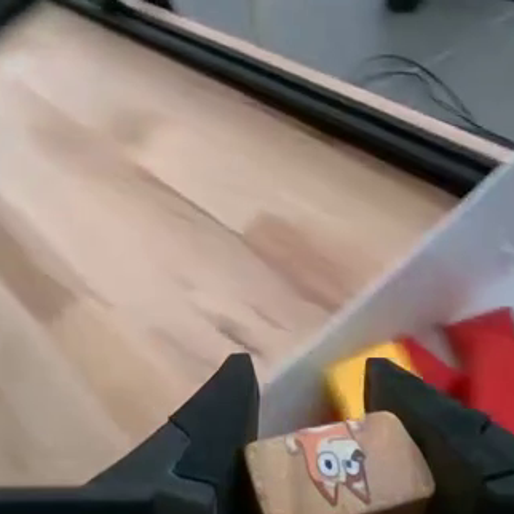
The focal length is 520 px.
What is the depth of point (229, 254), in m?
0.327
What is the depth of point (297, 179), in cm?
34.1
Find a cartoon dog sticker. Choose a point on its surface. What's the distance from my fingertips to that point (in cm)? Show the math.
Where the fingertips would meet: pixel (314, 378), depth ≈ 10.9 cm
Cartoon dog sticker: pixel (332, 452), depth ≈ 7.6 cm
Forward = object depth - fingertip depth = 7.6 - 10.9 = -3.3 cm
Right of the fingertips ≈ 0.0 cm
Down from the fingertips ≈ 0.5 cm
Straight-line distance = √(forward² + right² + down²) = √((-3.3)² + 0.0² + 0.5²) = 3.3 cm
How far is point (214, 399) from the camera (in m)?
0.083
